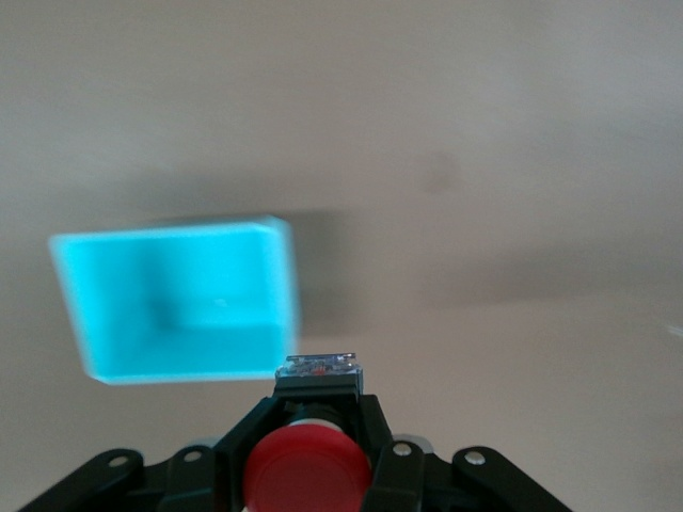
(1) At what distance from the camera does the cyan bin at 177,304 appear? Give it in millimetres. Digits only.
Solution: 347
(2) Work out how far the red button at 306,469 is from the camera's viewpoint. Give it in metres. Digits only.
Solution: 0.121
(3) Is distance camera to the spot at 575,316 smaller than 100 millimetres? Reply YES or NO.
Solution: NO
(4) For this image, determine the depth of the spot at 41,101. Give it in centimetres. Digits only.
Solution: 30.6
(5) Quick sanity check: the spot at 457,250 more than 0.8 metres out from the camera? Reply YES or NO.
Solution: NO
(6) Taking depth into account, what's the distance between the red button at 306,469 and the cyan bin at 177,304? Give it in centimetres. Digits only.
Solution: 26.2
